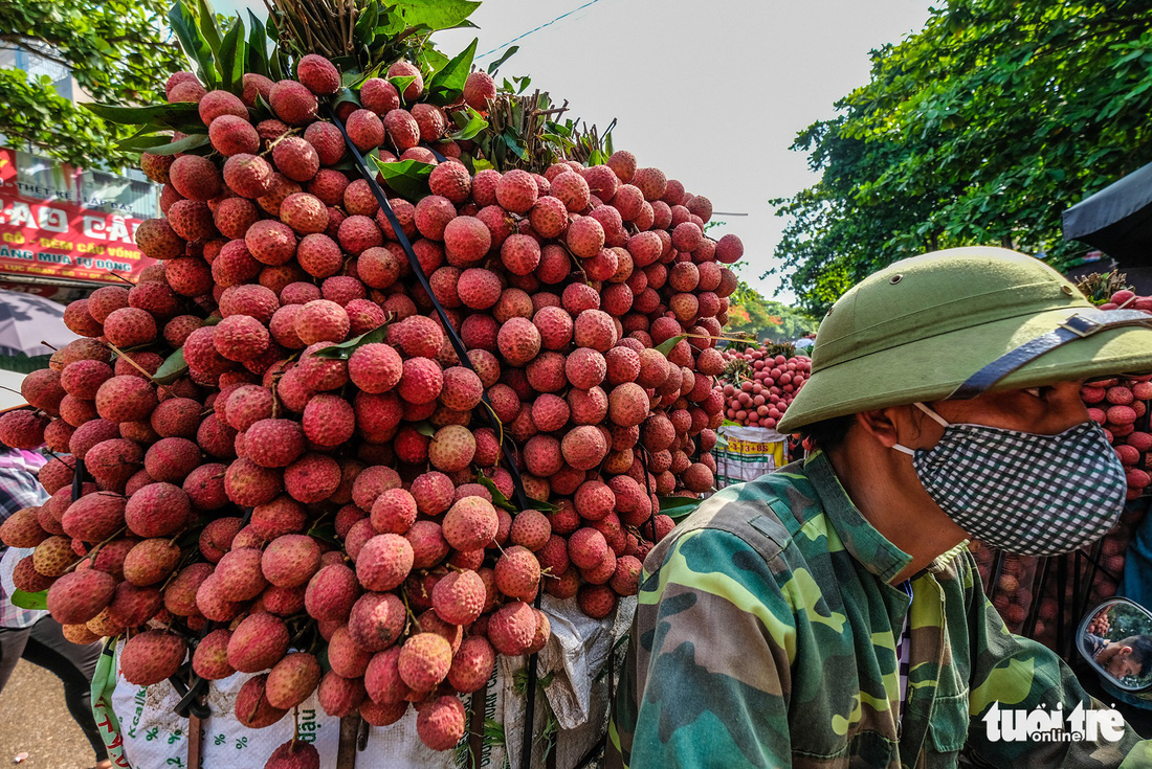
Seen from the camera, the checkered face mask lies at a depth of 40.6 cm.
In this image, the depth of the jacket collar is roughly 43.3 cm.
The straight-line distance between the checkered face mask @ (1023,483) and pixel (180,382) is 60.4 cm.
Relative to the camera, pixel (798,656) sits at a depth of 39.1 cm.
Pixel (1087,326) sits 37.9 cm from the camera.
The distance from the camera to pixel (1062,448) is 40.2 cm.
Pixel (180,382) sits 44.8 cm from the camera.
